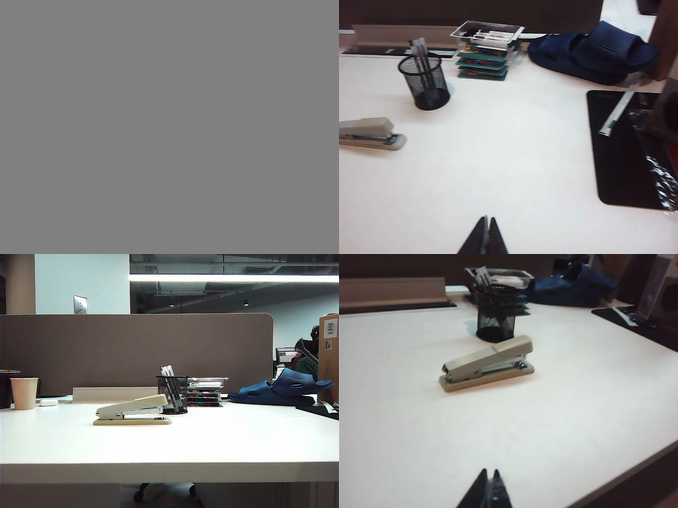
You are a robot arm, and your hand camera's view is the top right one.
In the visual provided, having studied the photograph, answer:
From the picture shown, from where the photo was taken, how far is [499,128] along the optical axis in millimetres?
512

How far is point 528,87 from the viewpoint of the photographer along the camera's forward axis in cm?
60.5

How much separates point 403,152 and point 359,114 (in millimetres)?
180

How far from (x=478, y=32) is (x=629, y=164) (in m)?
0.504

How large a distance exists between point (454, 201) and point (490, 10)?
57.9cm

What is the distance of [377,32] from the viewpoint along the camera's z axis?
31.96 inches

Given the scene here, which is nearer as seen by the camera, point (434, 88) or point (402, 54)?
point (434, 88)

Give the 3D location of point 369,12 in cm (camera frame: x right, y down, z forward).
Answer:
(-45.3, -37.3, 80.7)

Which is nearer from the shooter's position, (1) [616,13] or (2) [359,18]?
(2) [359,18]

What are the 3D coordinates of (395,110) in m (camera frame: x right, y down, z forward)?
(-0.258, -0.038, 0.572)

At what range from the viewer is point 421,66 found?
0.553 m

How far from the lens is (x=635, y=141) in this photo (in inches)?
18.13

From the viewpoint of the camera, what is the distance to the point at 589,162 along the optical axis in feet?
1.441

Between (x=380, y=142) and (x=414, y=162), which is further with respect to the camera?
(x=380, y=142)

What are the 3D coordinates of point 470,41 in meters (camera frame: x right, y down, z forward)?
(-0.100, -0.224, 0.649)

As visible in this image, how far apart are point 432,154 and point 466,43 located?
1.089 ft

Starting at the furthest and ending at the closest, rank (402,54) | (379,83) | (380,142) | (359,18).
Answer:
(359,18), (402,54), (379,83), (380,142)

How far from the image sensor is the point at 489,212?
0.384m

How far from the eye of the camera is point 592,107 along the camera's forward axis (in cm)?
53.6

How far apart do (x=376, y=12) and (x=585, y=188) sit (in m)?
0.829

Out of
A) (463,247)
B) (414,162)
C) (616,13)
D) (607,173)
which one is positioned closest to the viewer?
(463,247)

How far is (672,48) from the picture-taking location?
53.4 centimetres

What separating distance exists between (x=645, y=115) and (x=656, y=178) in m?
0.150
